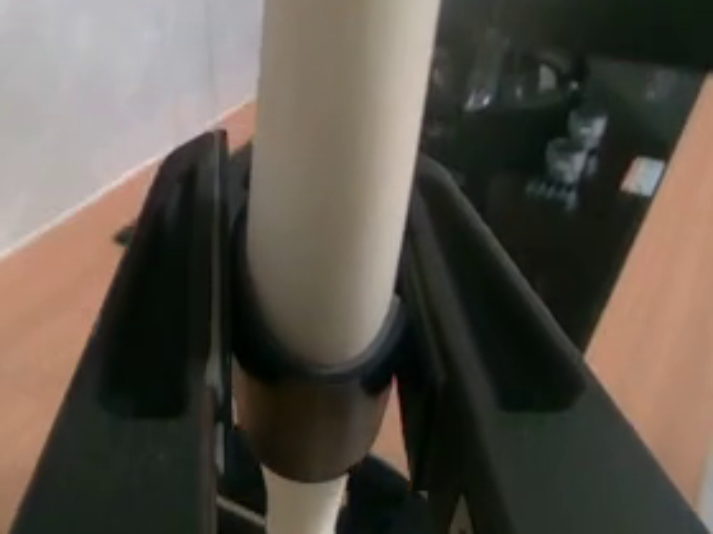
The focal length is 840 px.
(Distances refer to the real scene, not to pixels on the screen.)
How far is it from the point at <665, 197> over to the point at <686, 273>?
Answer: Estimated: 0.136 m.
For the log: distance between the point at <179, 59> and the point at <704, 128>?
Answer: 0.638 m
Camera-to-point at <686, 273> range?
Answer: 0.795 m, roughly.
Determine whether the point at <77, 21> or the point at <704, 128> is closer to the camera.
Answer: I'd say the point at <77, 21>.
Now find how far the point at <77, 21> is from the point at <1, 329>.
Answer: Straight line: 0.317 m.
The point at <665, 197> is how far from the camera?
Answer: It's about 0.903 m away.
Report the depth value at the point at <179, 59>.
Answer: I'd say 0.922 m.
